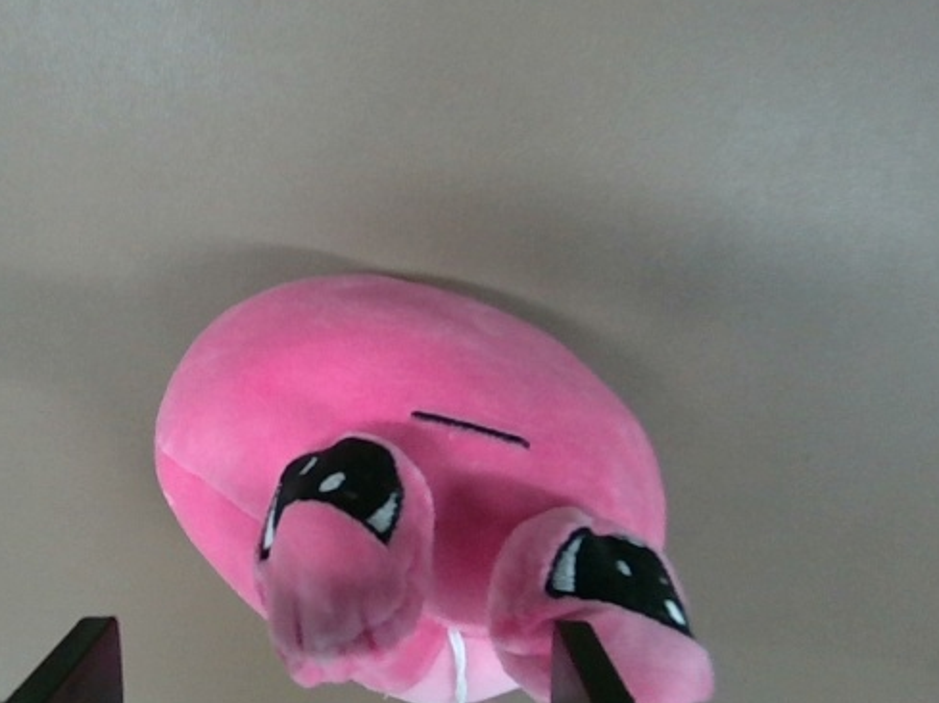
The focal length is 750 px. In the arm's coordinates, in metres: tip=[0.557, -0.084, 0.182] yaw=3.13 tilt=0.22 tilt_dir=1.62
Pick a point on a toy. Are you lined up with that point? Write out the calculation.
Toy: pixel (415, 471)
Going straight down, the gripper lands at: (336, 657)
Offset right in the picture ≈ 0.020 m
Offset up in the picture ≈ 0.031 m
Picture right, in the arm's axes = (cos(yaw), sin(yaw)) = (cos(3.13), sin(3.13)) = (-1.000, 0.012)
Picture up, in the arm's axes = (-sin(yaw), cos(yaw)) = (-0.012, -1.000)
Move = offset right * picture right + offset up * picture up = 0.020 * (-1.000, 0.012) + 0.031 * (-0.012, -1.000) = (-0.020, -0.031) m
Target = tip + move = (0.557, -0.084) + (-0.020, -0.031) = (0.537, -0.115) m
Distance to move = sqrt((-0.020)^2 + (-0.031)^2) = 0.037 m
Lined up (within 0.02 m)? 0.037 >= 0.02, so no
